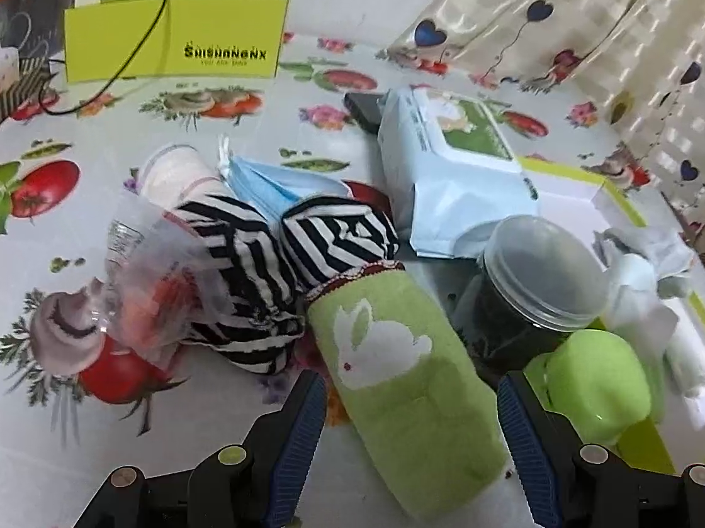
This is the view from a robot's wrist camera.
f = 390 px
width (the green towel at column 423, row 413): 6 centimetres.
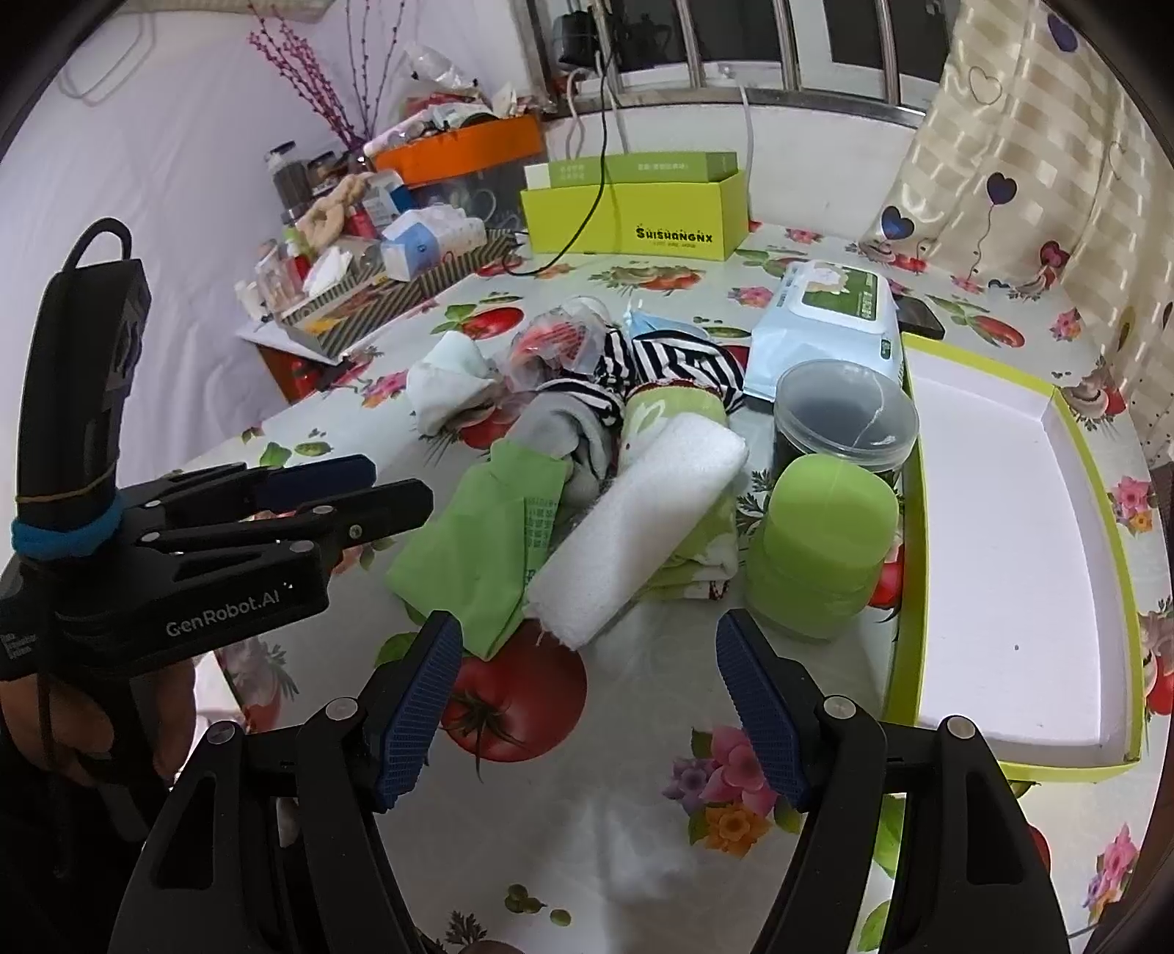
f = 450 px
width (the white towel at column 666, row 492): 4 centimetres.
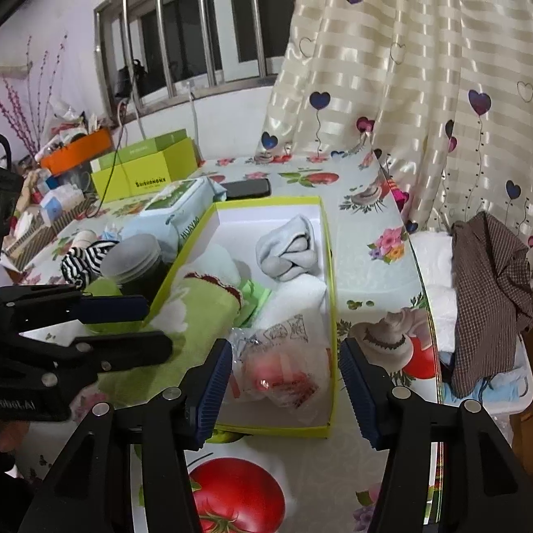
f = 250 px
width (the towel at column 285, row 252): 5 centimetres.
